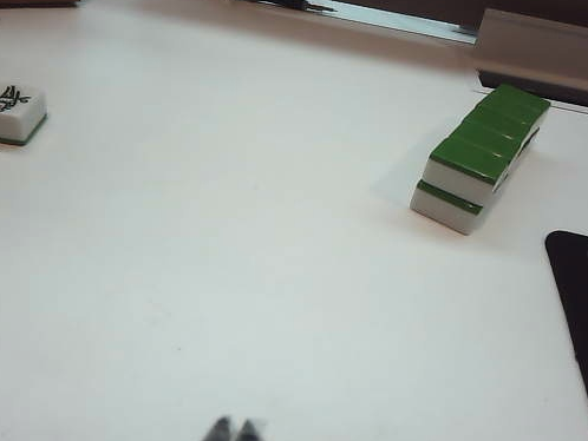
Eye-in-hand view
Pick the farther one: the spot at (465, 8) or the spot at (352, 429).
the spot at (465, 8)

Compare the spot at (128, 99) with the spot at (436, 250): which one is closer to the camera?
the spot at (436, 250)

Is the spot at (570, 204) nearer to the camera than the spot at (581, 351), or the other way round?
the spot at (581, 351)

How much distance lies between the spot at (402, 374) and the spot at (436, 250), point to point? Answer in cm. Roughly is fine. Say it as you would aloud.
eleven centimetres

